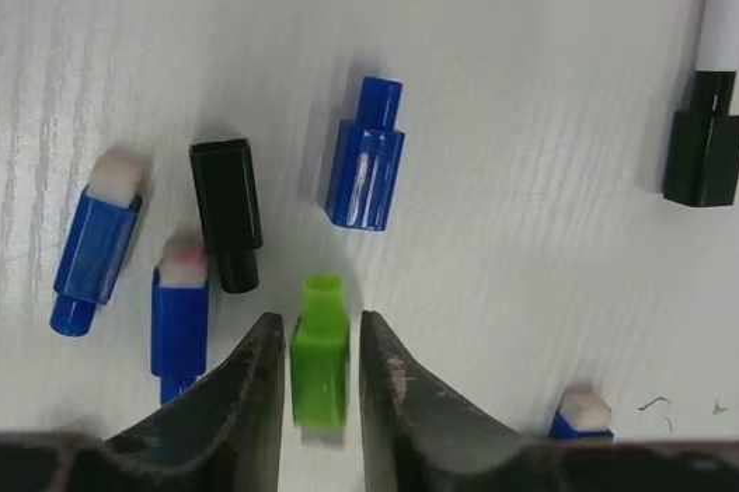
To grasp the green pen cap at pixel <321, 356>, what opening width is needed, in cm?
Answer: Just about 1.3 centimeters.
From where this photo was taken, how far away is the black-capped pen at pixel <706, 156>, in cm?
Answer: Roughly 14.8 centimeters from the viewpoint.
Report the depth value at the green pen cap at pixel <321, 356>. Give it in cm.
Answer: It's 13.5 centimeters away.
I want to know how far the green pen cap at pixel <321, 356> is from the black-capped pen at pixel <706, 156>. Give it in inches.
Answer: My estimate is 4.2 inches.
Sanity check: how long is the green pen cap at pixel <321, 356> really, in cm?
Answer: It comes to about 3.7 centimeters.
